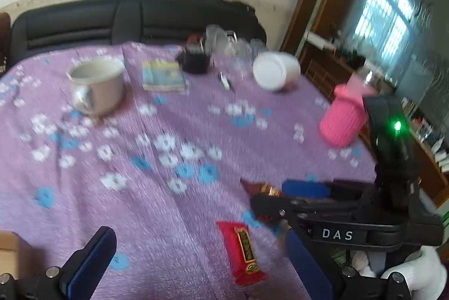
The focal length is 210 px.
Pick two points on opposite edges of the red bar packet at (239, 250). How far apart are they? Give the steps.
True size ≈ 2.4 cm
Edge pixels: (227, 255), (252, 246)
Apparent size = √((252 - 227)² + (255 - 246)²) = 27 px
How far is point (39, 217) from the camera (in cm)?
15.6
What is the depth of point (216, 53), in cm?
46.4
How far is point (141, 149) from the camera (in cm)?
23.6
